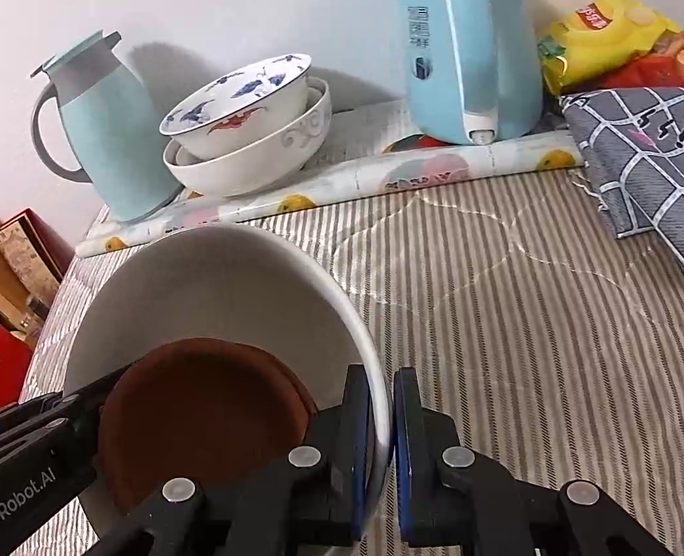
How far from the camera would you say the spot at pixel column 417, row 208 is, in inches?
Approximately 13.5 in.
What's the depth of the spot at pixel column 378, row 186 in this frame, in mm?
The camera is 352 mm from the spot at pixel column 378, row 186.
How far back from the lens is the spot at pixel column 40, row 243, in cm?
That's 67.5 cm.
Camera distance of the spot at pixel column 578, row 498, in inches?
It's about 2.3 in away.
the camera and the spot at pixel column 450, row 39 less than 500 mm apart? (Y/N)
Y.
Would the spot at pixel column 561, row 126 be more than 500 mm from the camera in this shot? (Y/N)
N.
